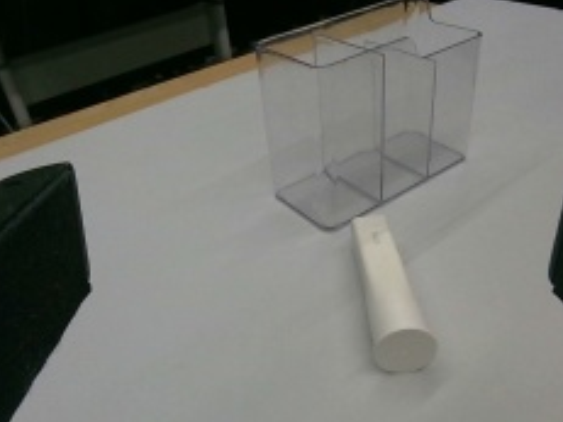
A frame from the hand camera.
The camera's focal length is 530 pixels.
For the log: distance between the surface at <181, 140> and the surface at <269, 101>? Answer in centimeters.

It's about 15.0 centimeters.

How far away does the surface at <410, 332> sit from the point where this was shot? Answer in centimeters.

21.6 centimeters.

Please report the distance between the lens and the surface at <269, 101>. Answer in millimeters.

306 millimeters, roughly.

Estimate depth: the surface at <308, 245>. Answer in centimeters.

The depth is 30.8 centimeters.

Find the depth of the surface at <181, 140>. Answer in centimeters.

Estimated at 43.6 centimeters.

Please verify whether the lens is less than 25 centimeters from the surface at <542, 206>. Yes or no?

no

